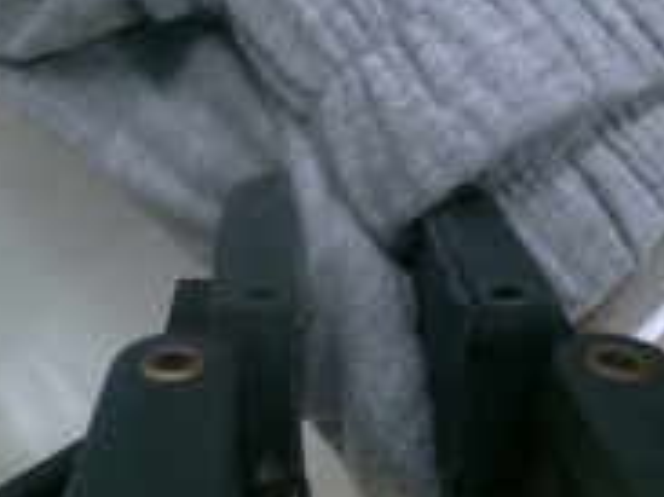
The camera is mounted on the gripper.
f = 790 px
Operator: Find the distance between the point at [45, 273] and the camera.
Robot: around 20.4 centimeters
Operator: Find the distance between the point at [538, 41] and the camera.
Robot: around 9.8 centimeters
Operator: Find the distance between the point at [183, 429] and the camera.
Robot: around 6.3 centimeters
